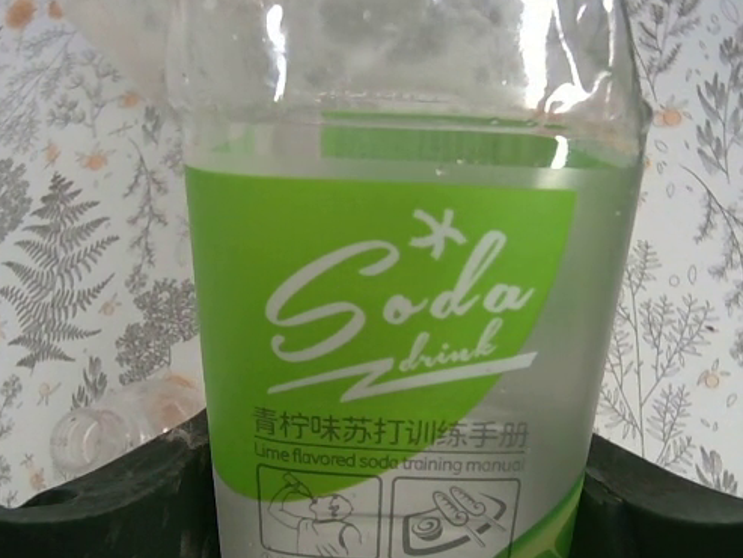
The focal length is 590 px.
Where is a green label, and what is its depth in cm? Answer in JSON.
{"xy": [368, 305], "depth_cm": 6.7}
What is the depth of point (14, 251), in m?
0.462
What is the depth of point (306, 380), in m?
0.071
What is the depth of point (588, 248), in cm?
6.8
